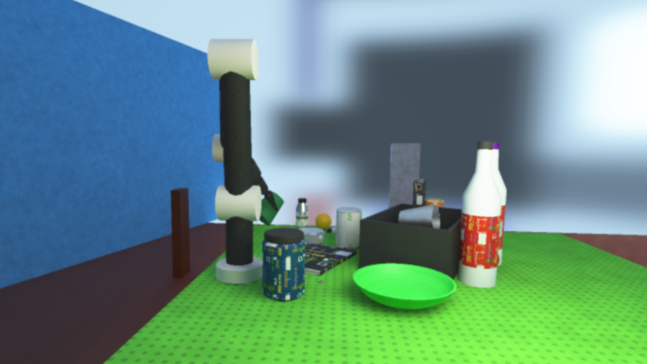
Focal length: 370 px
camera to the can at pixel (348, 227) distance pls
1029 millimetres

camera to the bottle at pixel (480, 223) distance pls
767 millimetres

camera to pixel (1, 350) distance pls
2088 millimetres

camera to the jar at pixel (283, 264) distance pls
672 millimetres

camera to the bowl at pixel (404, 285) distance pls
762 millimetres

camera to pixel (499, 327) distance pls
607 millimetres

